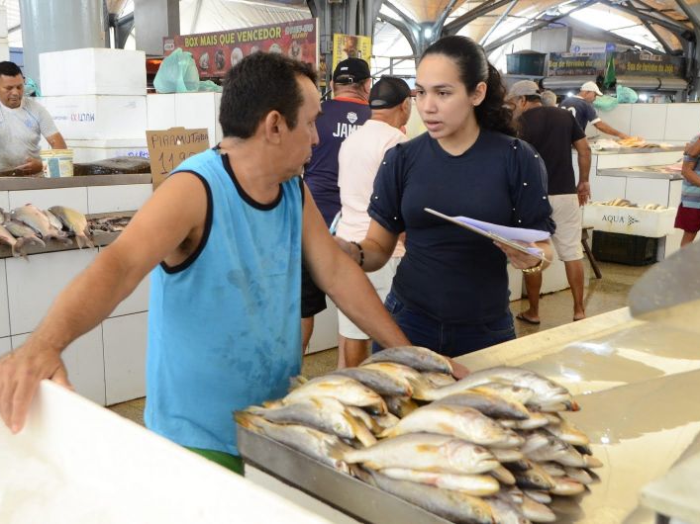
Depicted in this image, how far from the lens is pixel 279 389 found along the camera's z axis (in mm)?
2000

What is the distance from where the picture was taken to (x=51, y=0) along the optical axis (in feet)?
26.3

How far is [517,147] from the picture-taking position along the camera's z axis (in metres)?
2.52

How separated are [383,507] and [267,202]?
928 mm

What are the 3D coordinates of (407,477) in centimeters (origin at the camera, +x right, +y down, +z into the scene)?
(10, 36, 125)

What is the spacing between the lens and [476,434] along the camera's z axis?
1.25 metres

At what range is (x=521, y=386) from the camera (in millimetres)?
1465

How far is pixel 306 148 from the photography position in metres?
1.97

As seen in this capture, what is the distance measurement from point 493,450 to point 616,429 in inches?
25.2

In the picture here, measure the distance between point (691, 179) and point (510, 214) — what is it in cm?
577

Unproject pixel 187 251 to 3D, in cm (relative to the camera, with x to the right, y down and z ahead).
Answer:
(-40, -3, 180)

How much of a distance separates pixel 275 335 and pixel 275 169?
44 cm

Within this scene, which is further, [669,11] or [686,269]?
[669,11]

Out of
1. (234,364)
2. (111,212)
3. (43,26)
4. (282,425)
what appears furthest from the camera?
(43,26)

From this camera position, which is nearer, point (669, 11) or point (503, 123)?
point (503, 123)

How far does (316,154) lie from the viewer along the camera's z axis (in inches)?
191

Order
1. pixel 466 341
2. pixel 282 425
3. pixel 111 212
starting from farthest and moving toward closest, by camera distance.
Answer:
1. pixel 111 212
2. pixel 466 341
3. pixel 282 425

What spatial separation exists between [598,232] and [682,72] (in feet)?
70.1

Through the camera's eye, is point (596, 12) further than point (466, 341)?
Yes

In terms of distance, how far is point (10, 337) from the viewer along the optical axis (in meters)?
4.04

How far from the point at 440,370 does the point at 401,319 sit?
3.22 feet

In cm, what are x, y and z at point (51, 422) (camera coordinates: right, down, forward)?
(-51, 27, 125)

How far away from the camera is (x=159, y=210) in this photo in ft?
5.48
